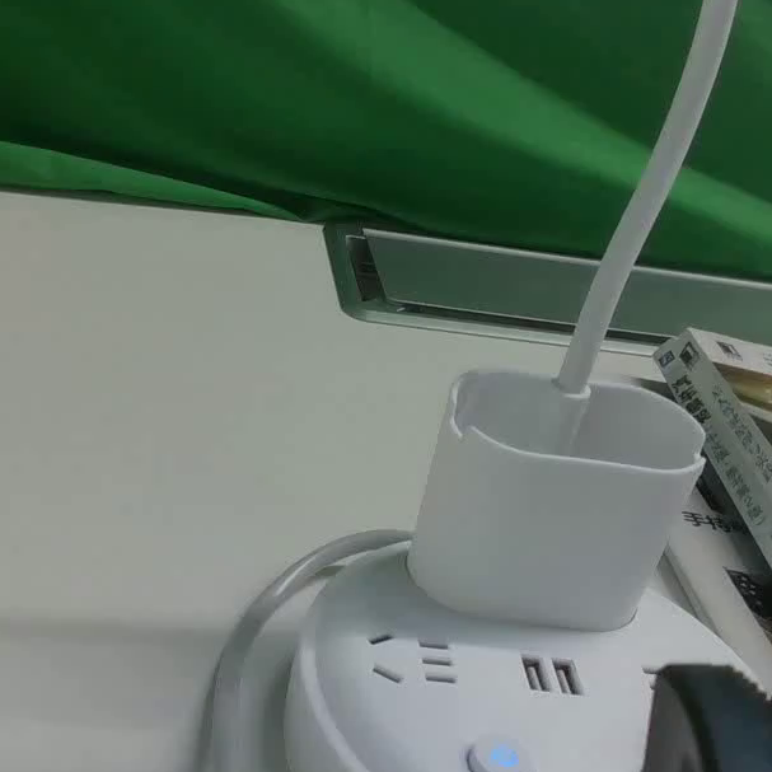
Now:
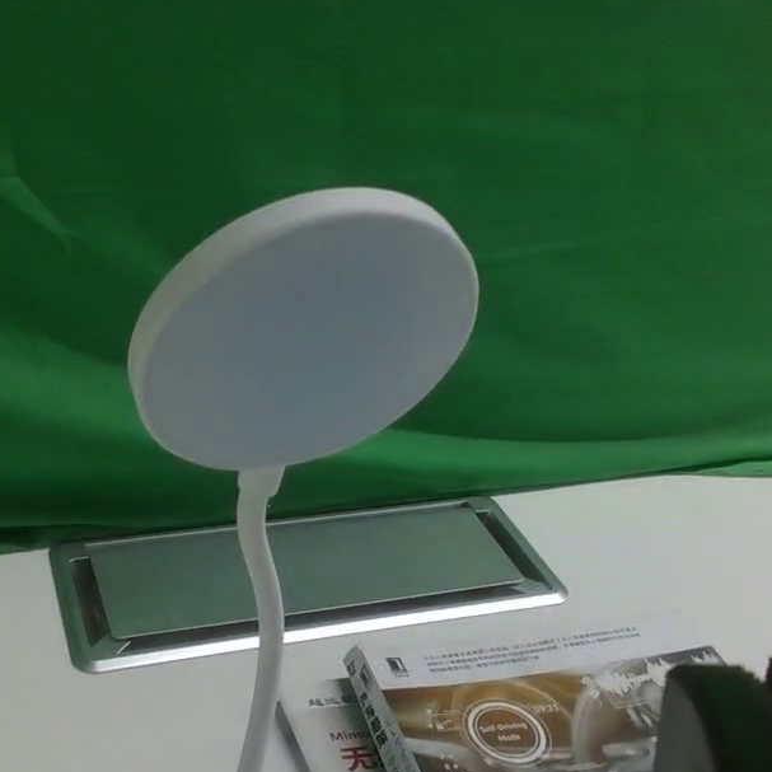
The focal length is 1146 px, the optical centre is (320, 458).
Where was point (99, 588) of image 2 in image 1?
[375, 262]
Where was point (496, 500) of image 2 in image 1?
out of view
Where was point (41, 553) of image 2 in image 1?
[315, 227]
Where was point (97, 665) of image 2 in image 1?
[369, 315]
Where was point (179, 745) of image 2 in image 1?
hidden
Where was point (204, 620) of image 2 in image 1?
[487, 308]
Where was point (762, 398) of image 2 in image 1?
out of view
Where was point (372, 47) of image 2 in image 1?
out of view
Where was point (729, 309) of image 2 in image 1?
out of view
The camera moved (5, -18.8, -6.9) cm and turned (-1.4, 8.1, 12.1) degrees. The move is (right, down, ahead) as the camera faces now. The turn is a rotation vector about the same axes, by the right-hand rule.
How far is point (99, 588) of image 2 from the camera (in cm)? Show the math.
Match in image 1: (375, 262)
Lens distortion: small
Without the rotation = (375, 262) rotated by (1.4, -8.1, -12.1) degrees = (168, 242)
Parallax in y = 242 - 588 = -346 px
Pixels from centre = 242 - 458 = -216 px
Depth = (focal length * move down - pixels from centre * move ahead) / parallax = (1146 * (-18.8) - (-216) * (-6.9)) / (-346) = (-21544.8 - 1490.4) / (-346) = -23035.2 / (-346) = 66.6 cm
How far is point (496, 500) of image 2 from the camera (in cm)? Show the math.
Match in image 1: out of view, so can't triangulate
Depth: about 76.8 cm
